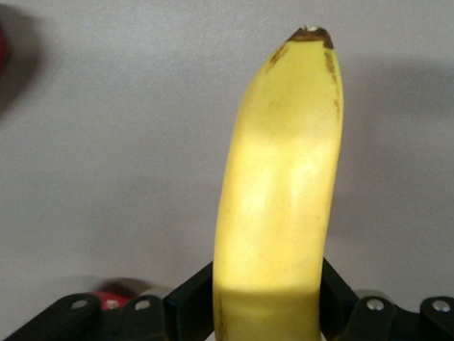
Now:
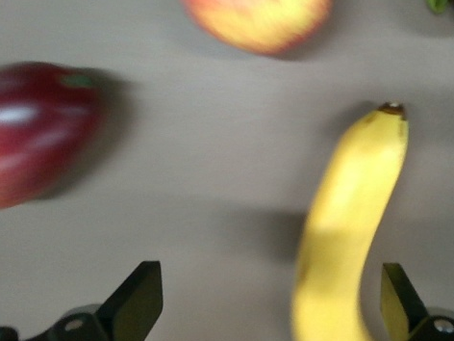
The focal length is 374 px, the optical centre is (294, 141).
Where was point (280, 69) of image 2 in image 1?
[181, 2]
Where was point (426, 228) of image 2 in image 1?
hidden
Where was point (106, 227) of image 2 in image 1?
[26, 164]
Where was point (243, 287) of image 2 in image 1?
[161, 215]
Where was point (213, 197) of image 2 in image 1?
[126, 130]
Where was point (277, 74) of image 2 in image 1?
[179, 7]
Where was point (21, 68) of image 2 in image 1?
out of view
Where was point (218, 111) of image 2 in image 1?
[125, 45]
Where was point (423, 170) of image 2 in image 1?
hidden
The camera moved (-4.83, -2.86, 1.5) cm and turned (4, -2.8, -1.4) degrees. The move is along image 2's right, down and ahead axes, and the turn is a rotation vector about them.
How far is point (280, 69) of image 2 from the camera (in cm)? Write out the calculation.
Same point in image 1: (181, 2)
Lens distortion: small
Corrected for the turn = (181, 2) rotated by (-4, 2.8, 1.4) degrees = (206, 30)
Shift in x = 206 - 280 = -74 px
Pixels from centre = 206 - 294 = -88 px
Depth = (focal length * move right - pixels from centre * move ahead) / shift = (374 * (-4.83) - (-88) * 1.5) / (-74) = (-1806.42 - (-132)) / (-74) = -1674.42 / (-74) = 22.6 cm
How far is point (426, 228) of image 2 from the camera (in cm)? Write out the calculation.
Same point in image 1: hidden, so can't triangulate
Depth ~ 22.7 cm
